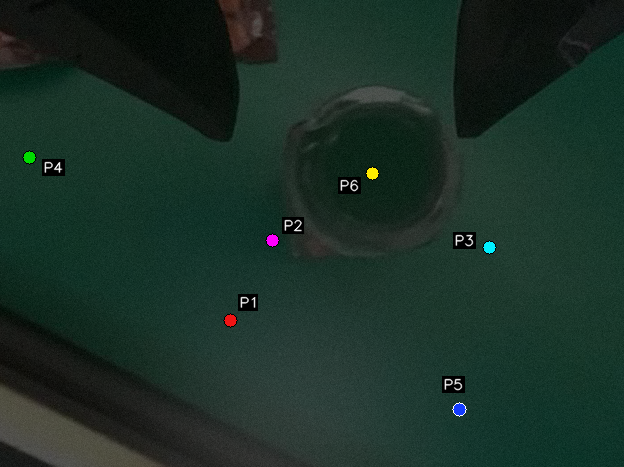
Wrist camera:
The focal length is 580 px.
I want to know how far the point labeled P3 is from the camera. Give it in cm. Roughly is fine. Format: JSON {"estimate_cm": 26}
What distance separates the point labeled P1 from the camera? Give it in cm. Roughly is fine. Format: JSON {"estimate_cm": 25}
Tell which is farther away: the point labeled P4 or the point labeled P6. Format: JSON {"estimate": "point labeled P4"}
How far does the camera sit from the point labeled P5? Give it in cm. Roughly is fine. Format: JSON {"estimate_cm": 25}
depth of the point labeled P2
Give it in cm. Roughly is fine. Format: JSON {"estimate_cm": 25}
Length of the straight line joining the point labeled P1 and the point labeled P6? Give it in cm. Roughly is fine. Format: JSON {"estimate_cm": 13}
